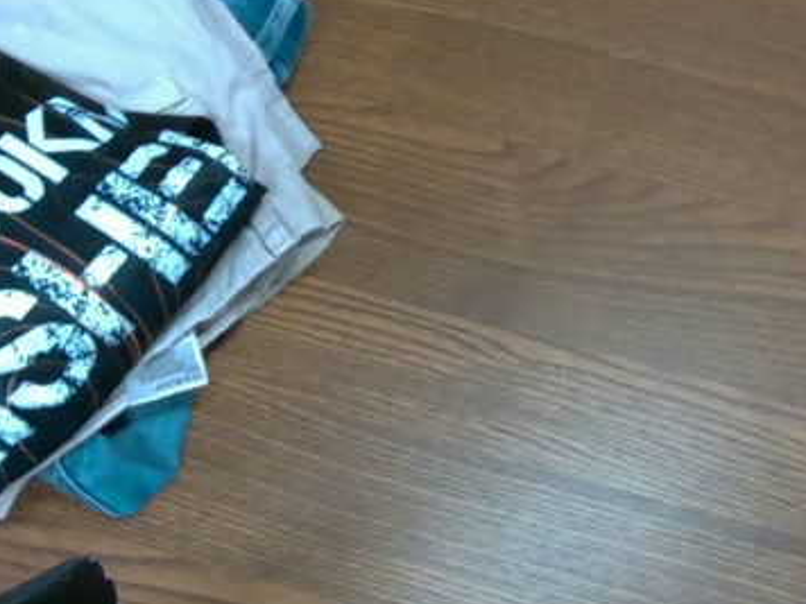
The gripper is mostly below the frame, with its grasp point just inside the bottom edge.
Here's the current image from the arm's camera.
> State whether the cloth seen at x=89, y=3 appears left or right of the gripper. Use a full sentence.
Relative to the gripper, the cloth seen at x=89, y=3 is on the left.
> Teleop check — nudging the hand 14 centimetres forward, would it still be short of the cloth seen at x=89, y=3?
yes
